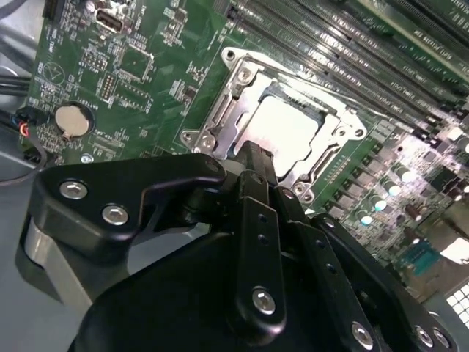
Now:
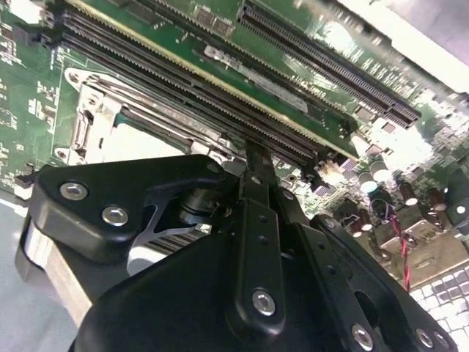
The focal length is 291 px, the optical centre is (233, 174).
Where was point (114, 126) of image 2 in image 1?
[259, 100]
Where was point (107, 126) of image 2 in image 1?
[252, 100]
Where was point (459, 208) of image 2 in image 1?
out of view
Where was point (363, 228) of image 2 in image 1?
[465, 189]
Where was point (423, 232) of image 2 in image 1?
out of view
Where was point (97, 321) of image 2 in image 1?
on the gripper
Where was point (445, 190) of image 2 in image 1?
out of view
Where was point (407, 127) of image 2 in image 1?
out of view
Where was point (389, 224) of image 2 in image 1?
out of view
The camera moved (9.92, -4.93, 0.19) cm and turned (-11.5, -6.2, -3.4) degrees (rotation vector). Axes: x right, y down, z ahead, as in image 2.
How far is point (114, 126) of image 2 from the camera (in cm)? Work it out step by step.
Same point in image 1: (259, 100)
Lens distortion: small
With the camera's turn undone = (259, 100) rotated by (11.5, 6.2, 3.4) degrees = (301, 34)
Shift in x = 301 − 114 = 187 px
Pixels from centre = 301 − 233 = 68 px
Depth = (focal length × move right − pixels from centre × move ahead) / shift = (291 × 9.92 − 68 × 0.19) / 187 = (2886.72 − 12.92) / 187 = 2873.8 / 187 = 15.4 cm
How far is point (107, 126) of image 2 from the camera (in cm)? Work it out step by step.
Same point in image 1: (252, 100)
Lens distortion: small
With the camera's turn undone = (252, 100) rotated by (11.5, 6.2, 3.4) degrees = (293, 34)
Shift in x = 293 − 107 = 186 px
Pixels from centre = 293 − 233 = 60 px
Depth = (focal length × move right − pixels from centre × move ahead) / shift = (291 × 9.92 − 60 × 0.19) / 186 = (2886.72 − 11.4) / 186 = 2875.32 / 186 = 15.5 cm
